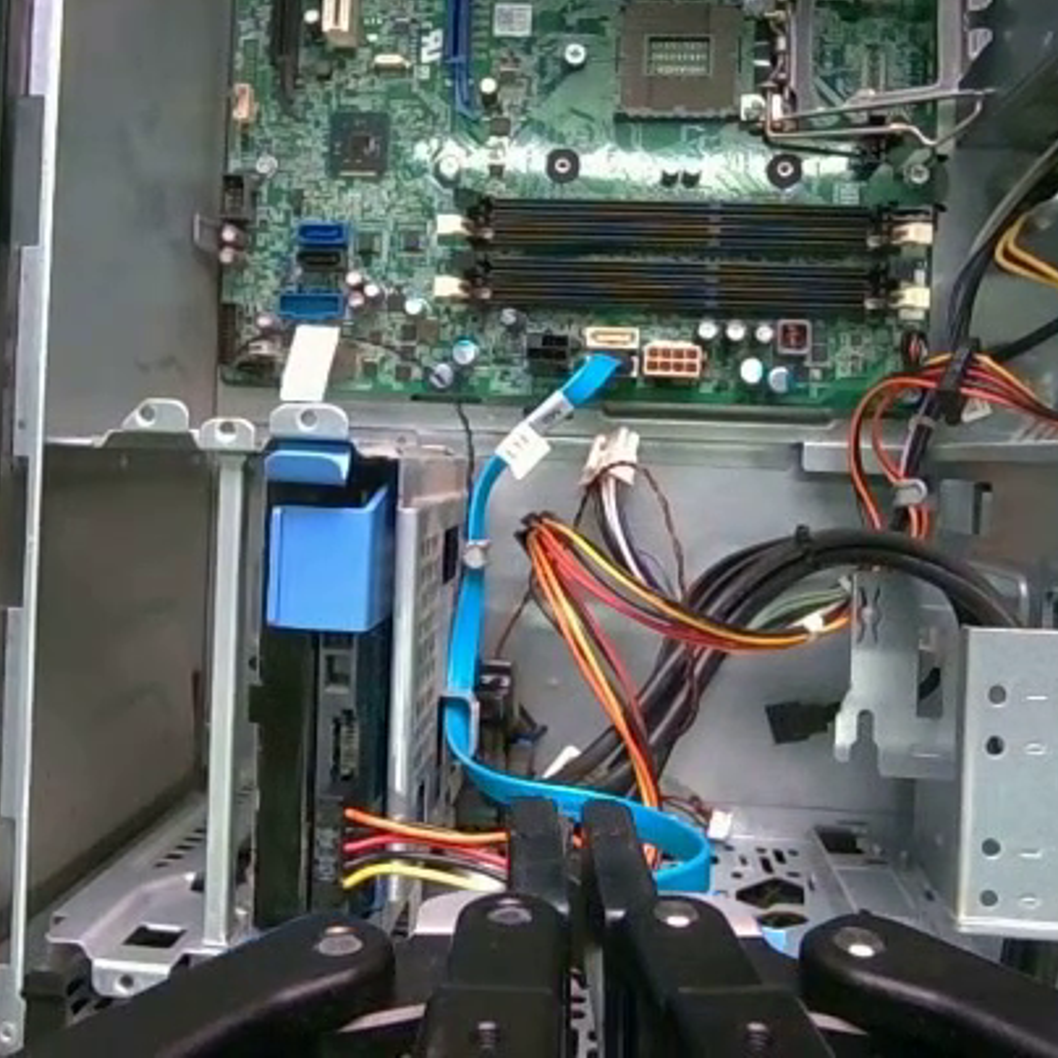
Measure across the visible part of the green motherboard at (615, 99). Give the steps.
True size ≈ 23.8 cm
Edge pixels: (233, 89), (937, 108)
Size in the image = √((937 - 233)² + (108 - 89)²) = 704 px
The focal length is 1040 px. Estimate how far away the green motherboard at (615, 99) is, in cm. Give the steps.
Distance from the camera = focal length · true size / size in the image = 1040 · 23.8 / 704 = 35.2 cm
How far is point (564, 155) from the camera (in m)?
0.35
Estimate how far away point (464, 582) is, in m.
0.30
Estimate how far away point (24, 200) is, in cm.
21.7
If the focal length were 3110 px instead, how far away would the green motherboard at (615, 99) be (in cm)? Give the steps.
Distance from the camera = focal length · true size / size in the image = 3110 · 23.8 / 704 = 105.1 cm
